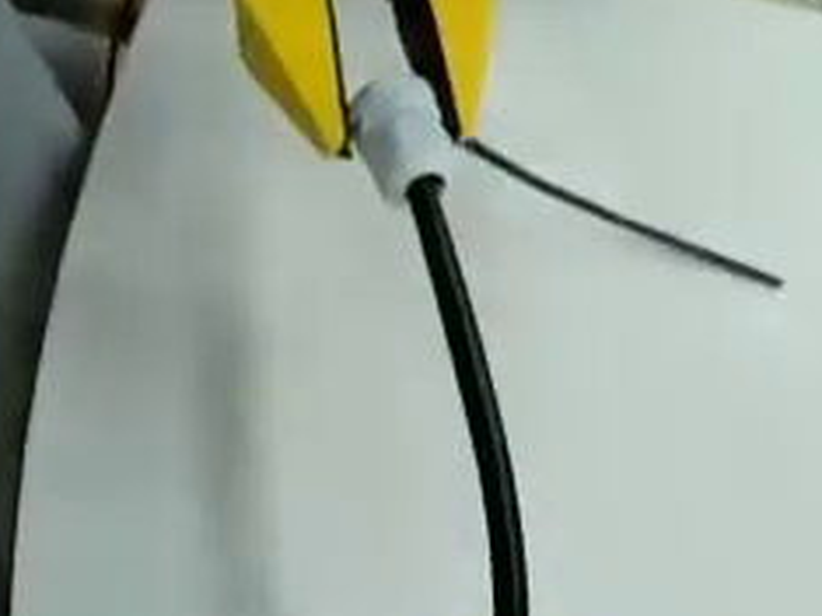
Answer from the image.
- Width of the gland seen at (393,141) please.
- Around 20 millimetres
